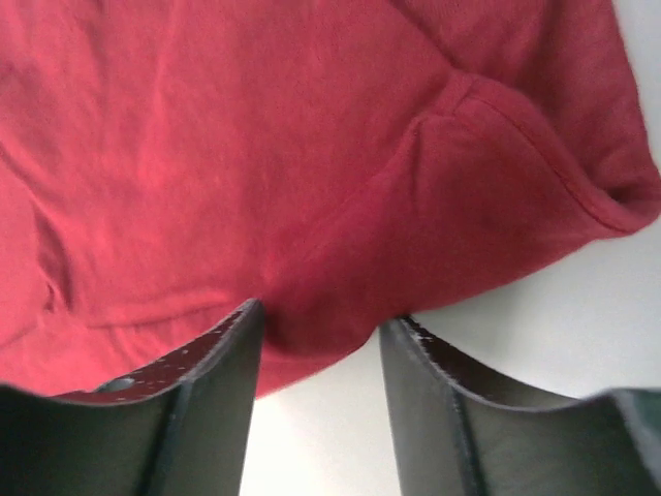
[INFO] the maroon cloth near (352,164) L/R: right
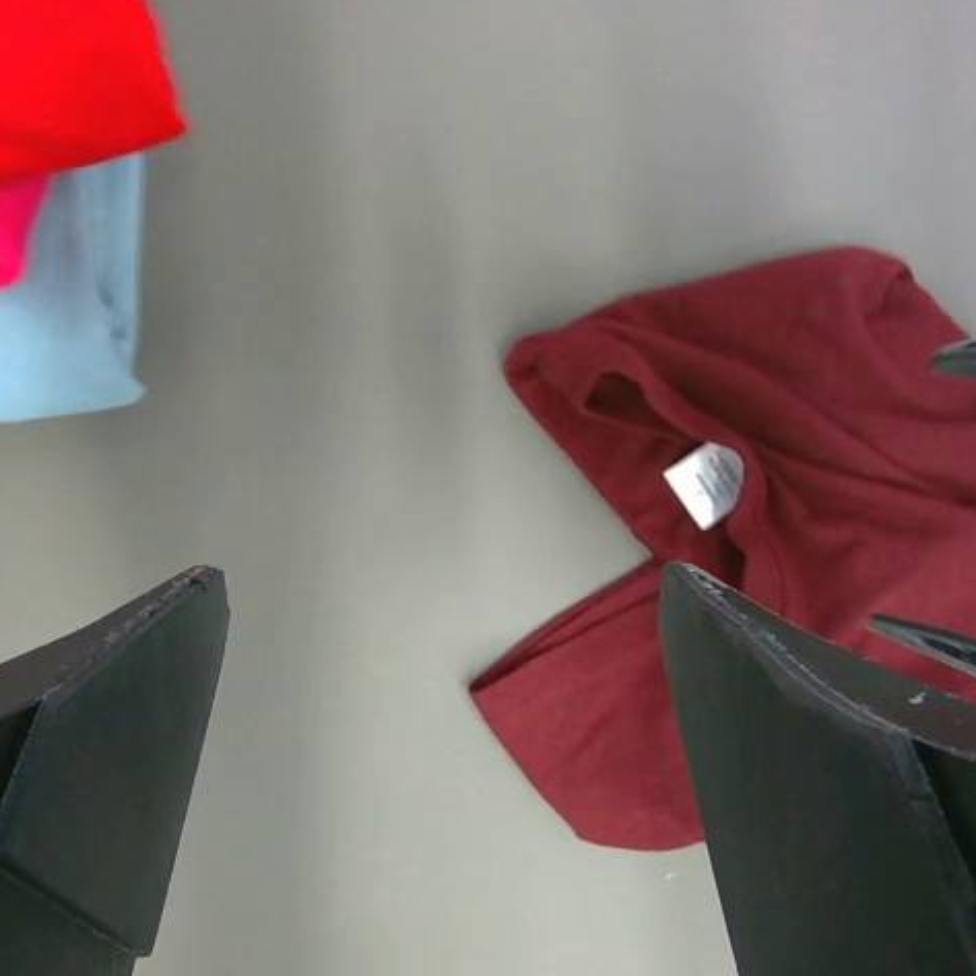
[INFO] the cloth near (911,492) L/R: right
